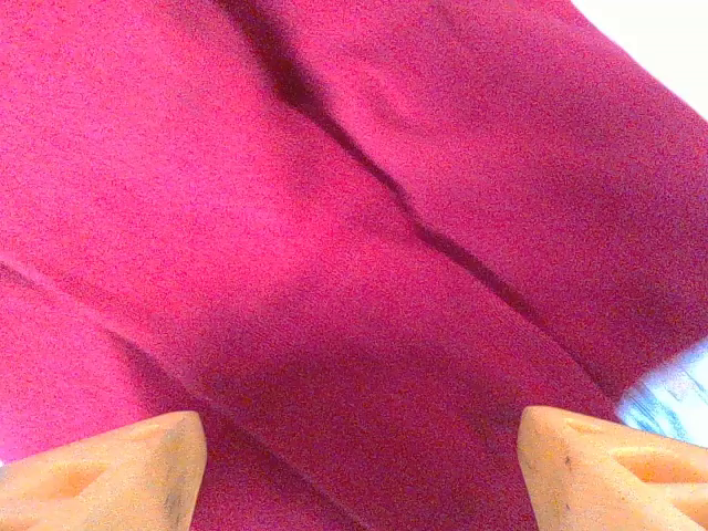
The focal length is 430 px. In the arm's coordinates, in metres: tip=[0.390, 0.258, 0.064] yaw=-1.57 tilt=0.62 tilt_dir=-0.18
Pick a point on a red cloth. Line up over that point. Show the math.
Red cloth: pixel (414, 257)
Where the gripper would land: (351, 413)
Offset right in the picture ≈ 0.019 m
Offset up in the picture ≈ 0.042 m
Picture right, in the arm's axes = (cos(yaw), sin(yaw)) = (cos(-1.57), sin(-1.57)) = (0.001, -1.000)
Picture up, in the arm's axes = (-sin(yaw), cos(yaw)) = (1.000, 0.001)
Move = offset right × picture right + offset up × picture up = 0.019 × (0.001, -1.000) + 0.042 × (1.000, 0.001) = (0.042, -0.019) m
New position = tip + move = (0.390, 0.258) + (0.042, -0.019) = (0.432, 0.239) m
Distance to move = √(0.042² + (-0.019)²) = 0.046 m
Lined up before moving (within 0.02 m)? 0.046 ≥ 0.02, so no
